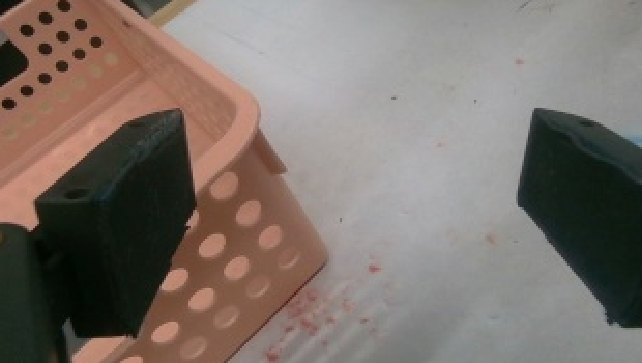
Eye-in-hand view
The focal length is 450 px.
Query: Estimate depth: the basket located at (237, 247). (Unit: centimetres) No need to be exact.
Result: 15
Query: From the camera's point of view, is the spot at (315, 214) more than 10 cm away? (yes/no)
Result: Yes.
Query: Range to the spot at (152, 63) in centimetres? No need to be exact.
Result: 28
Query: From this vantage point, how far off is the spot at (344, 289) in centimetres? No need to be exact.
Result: 18
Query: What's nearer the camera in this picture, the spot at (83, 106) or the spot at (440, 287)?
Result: spot at (440, 287)
